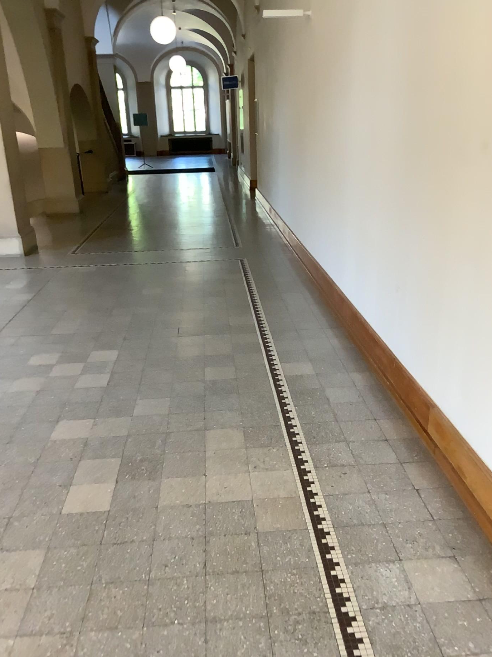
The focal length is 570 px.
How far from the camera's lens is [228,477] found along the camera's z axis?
2594 mm

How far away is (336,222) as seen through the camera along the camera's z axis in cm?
454

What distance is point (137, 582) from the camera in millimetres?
2016

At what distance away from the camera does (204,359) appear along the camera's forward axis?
3.87m

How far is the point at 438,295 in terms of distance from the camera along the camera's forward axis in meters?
2.61

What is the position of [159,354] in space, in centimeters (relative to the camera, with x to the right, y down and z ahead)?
(-60, 18, 397)

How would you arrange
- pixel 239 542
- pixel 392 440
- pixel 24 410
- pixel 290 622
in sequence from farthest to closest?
pixel 24 410, pixel 392 440, pixel 239 542, pixel 290 622

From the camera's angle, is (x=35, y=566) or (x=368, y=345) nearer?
(x=35, y=566)

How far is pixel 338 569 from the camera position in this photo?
205 centimetres

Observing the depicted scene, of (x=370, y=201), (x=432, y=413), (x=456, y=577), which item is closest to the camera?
(x=456, y=577)

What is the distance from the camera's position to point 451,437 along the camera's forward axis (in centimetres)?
248

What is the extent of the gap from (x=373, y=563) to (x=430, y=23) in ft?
7.38

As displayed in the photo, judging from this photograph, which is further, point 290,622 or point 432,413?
point 432,413

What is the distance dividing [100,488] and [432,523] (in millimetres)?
1403

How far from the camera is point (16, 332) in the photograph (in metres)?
4.48

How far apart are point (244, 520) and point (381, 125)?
2.32m

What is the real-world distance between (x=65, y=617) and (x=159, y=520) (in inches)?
20.8

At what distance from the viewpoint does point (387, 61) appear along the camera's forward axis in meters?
3.12

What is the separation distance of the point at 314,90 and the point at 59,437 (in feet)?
11.8

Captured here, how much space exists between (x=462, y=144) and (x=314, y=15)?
3.14 m

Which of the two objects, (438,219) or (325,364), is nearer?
(438,219)

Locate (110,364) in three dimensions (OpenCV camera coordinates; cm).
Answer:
(-90, 24, 382)

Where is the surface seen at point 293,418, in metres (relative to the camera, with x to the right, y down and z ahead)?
(0.25, 0.48, 3.08)
